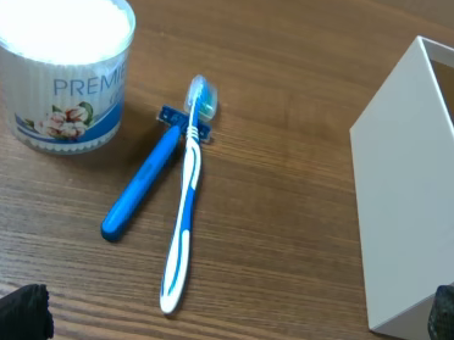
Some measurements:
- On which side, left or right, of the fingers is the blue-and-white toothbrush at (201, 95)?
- left
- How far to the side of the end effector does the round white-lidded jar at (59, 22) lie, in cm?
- 10.2 cm to the left
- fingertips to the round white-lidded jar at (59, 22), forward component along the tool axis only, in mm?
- approximately 161 mm
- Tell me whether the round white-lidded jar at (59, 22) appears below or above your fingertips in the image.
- above
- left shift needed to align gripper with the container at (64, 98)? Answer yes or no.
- yes
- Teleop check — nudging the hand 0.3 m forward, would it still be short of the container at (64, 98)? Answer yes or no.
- no
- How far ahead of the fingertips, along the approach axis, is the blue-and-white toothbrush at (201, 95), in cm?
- approximately 22.8 cm
